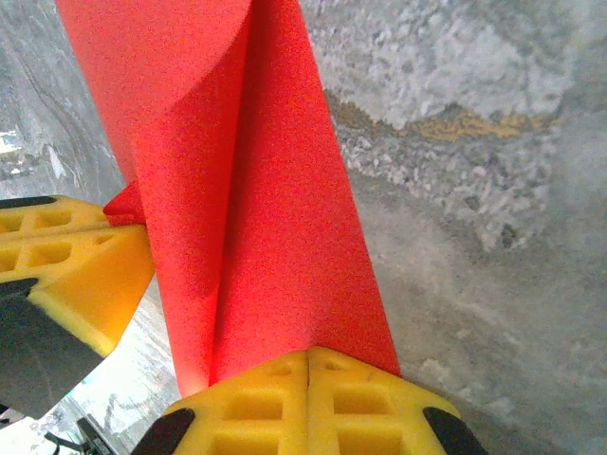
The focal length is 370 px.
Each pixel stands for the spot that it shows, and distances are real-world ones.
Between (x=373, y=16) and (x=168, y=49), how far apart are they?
0.060 metres

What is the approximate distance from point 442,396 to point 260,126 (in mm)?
65

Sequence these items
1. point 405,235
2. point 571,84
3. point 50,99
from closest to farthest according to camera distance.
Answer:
1. point 571,84
2. point 405,235
3. point 50,99

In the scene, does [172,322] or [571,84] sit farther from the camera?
[172,322]

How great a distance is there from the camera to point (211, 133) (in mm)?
75

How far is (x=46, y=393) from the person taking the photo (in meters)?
0.116

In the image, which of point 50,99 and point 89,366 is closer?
point 89,366

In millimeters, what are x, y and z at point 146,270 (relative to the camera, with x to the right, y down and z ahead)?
(-53, 14, 124)

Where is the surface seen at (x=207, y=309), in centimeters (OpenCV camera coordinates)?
(-2.9, 2.5, 11.1)

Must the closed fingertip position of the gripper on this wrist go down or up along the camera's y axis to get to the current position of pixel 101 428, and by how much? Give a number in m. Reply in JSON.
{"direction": "down", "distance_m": 0.198}

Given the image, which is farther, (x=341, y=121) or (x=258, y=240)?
(x=258, y=240)

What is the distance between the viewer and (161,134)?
0.236ft

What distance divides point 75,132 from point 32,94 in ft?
0.174

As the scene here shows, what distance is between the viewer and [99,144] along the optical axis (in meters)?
0.148

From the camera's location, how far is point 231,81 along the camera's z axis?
7.2 centimetres

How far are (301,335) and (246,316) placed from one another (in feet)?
0.071

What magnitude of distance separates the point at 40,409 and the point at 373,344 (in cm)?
11.3

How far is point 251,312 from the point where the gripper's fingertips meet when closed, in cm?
2.3

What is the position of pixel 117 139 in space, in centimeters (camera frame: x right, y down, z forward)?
(-6.8, -3.2, 13.4)

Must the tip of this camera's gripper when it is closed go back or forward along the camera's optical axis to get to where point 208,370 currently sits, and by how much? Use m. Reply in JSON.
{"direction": "forward", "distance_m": 0.041}

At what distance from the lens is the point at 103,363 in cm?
29.0

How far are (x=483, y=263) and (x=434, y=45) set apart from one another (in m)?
0.033

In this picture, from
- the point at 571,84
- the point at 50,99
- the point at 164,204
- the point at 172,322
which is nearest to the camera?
the point at 571,84

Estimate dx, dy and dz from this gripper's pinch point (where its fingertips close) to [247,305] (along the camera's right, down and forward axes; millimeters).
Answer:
(-17, -13, 12)

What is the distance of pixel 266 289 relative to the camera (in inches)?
3.78

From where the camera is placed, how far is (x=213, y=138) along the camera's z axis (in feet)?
0.249

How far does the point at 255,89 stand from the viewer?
7.5cm
